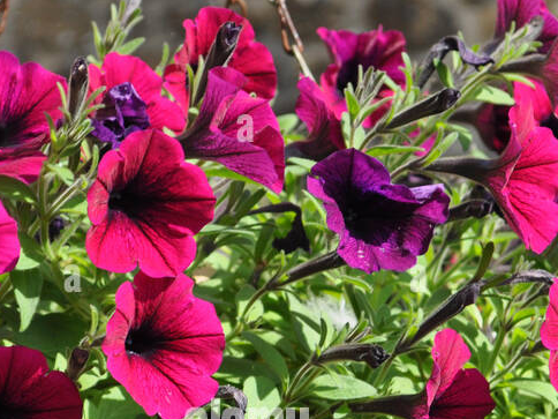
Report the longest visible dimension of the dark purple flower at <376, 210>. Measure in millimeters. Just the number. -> 58
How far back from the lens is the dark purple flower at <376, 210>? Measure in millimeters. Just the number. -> 838
